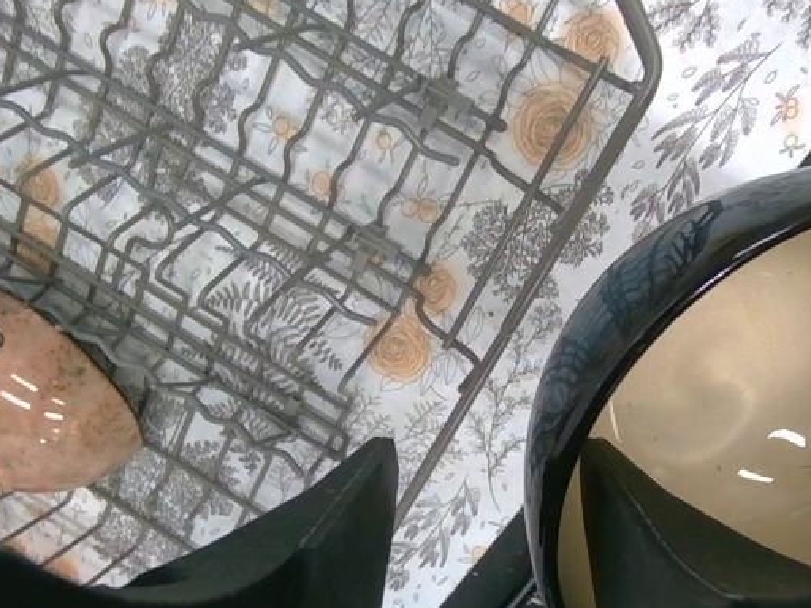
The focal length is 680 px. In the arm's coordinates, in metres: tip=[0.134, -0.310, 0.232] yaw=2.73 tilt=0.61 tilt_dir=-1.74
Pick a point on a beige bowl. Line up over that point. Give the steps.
Beige bowl: at (16, 412)
Where the gripper would land: (569, 276)
Offset right in the image: about -0.268 m
Offset up in the image: about -0.060 m
Image right, in the arm's axes = (cos(yaw), sin(yaw)) = (cos(2.73), sin(2.73)) = (-0.916, 0.400)
Image up, in the arm's axes = (-sin(yaw), cos(yaw)) = (-0.400, -0.916)
Move = offset right * image right + offset up * image up = -0.268 * (-0.916, 0.400) + (-0.060) * (-0.400, -0.916) = (0.269, -0.052) m
Goal = tip + move = (0.134, -0.310) + (0.269, -0.052) = (0.403, -0.362) m
Length of the move = sqrt(0.269^2 + (-0.052)^2) = 0.274 m
Lined up before the move (within 0.02 m)? 0.274 >= 0.02, so no
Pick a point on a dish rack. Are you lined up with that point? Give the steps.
Dish rack: at (198, 152)
Where the gripper would land: (569, 276)
Offset right in the image: about -0.208 m
Offset up in the image: about 0.064 m
Image right, in the arm's axes = (cos(yaw), sin(yaw)) = (cos(2.73), sin(2.73)) = (-0.916, 0.400)
Image up, in the arm's axes = (-sin(yaw), cos(yaw)) = (-0.400, -0.916)
Move = offset right * image right + offset up * image up = -0.208 * (-0.916, 0.400) + 0.064 * (-0.400, -0.916) = (0.165, -0.142) m
Goal = tip + move = (0.134, -0.310) + (0.165, -0.142) = (0.299, -0.452) m
Length of the move = sqrt(0.165^2 + (-0.142)^2) = 0.218 m
Lined up (within 0.02 m)? 0.218 >= 0.02, so no
